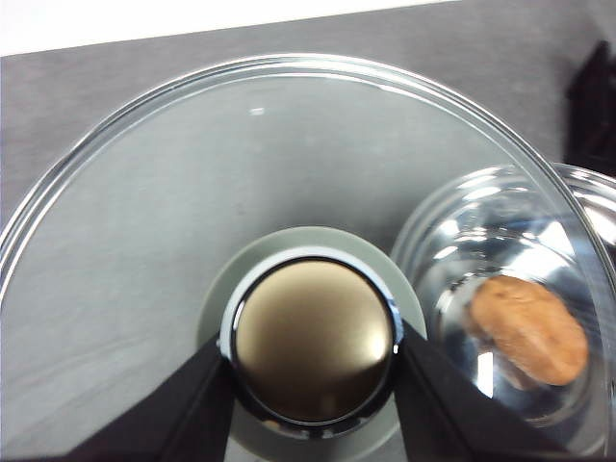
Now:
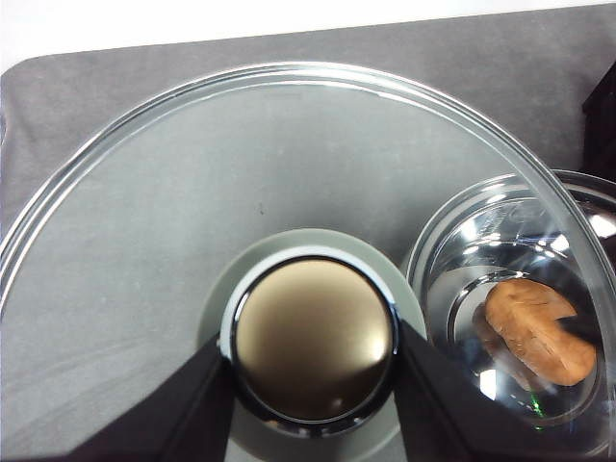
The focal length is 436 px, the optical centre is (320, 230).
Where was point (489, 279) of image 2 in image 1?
[475, 276]
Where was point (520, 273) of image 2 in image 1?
[507, 270]
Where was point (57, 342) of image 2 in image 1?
[30, 358]
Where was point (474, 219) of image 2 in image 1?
[456, 214]
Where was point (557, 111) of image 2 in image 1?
[541, 97]
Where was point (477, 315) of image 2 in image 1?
[464, 314]
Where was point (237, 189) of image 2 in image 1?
[214, 190]
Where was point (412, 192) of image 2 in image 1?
[395, 187]
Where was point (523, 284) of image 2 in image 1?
[510, 281]
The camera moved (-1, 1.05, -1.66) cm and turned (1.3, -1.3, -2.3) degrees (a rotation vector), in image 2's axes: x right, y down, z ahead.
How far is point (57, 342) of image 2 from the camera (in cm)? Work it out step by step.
Same point in image 1: (30, 358)
Lens distortion: small
Without the rotation = (30, 358) rotated by (-1.3, 1.3, 2.3) degrees = (37, 355)
Parallax in x = 37 - 57 = -20 px
Pixels from centre = 37 - 320 = -283 px
Depth = (focal length · move right - pixels from centre · move ahead) / parallax = (436 · (-1) - (-283) · (-1.66)) / (-20) = (-436 - 469.78) / (-20) = -905.78 / (-20) = 45.3 cm
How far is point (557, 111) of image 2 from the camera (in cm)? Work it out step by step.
Same point in image 1: (541, 97)
Lens distortion: small
Without the rotation = (541, 97) rotated by (-1.3, 1.3, 2.3) degrees = (557, 115)
Parallax in y = 115 - 111 = 4 px, too small to triangulate
Depth ≈ 56.5 cm
